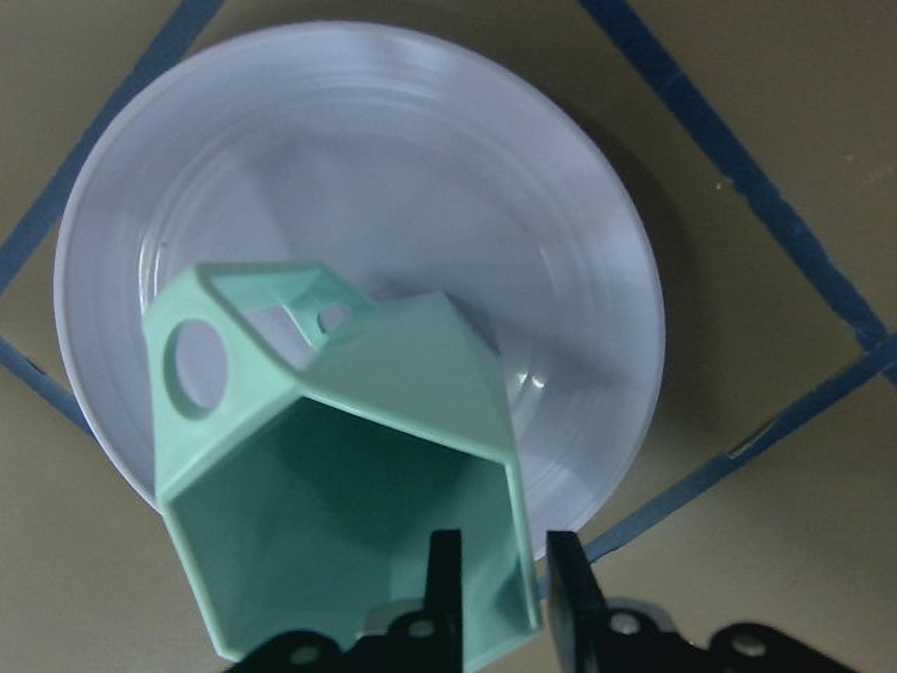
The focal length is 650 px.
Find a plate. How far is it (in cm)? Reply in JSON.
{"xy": [381, 153], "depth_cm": 21.0}
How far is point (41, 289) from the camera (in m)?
0.242
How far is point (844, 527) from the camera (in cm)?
25.3
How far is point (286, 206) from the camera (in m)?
0.220
